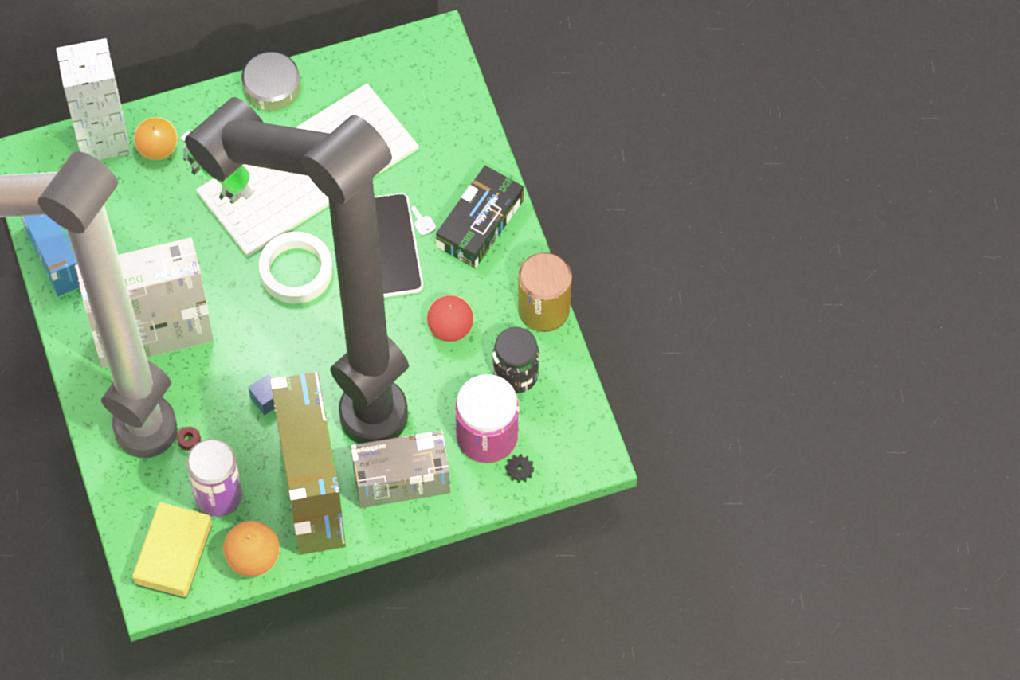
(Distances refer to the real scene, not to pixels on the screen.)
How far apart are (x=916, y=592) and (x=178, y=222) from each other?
1.348 metres

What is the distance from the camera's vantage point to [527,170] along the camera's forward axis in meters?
5.124

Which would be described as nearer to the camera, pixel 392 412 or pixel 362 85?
pixel 392 412

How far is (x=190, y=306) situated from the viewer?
13.509ft

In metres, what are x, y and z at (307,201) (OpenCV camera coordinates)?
(-0.291, -0.198, 4.308)

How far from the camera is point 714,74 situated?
520.9 centimetres

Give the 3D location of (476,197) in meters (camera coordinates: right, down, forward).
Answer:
(-0.048, -0.204, 4.280)

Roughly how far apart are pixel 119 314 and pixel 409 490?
518 mm

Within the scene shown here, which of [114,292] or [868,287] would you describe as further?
[868,287]

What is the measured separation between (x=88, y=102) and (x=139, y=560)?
65.8 centimetres

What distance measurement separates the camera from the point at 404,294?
425.9 centimetres

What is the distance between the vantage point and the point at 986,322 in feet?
16.403

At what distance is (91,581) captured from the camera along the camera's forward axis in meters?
4.791

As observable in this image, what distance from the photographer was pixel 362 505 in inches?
161.70

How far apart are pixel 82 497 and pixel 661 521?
937 millimetres

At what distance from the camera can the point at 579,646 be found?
4746 mm

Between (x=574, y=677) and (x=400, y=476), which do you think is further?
(x=574, y=677)
